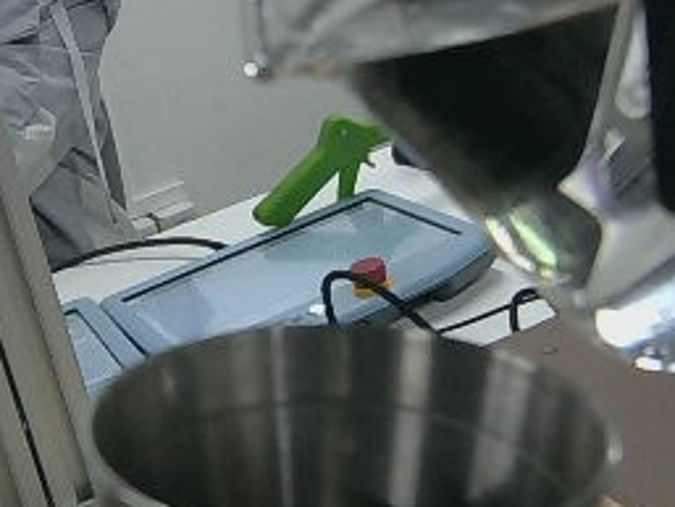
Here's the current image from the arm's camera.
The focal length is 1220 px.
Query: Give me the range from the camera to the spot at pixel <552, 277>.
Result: It's about 13.9 cm away.
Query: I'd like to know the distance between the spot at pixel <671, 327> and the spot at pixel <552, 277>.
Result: Best guess: 1.3 cm.
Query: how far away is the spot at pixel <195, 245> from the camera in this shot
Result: Looks like 121.6 cm.
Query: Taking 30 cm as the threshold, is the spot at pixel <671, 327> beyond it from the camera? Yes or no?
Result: No
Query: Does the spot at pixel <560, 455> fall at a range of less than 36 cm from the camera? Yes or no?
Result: Yes
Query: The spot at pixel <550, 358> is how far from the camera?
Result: I'd estimate 65.6 cm.
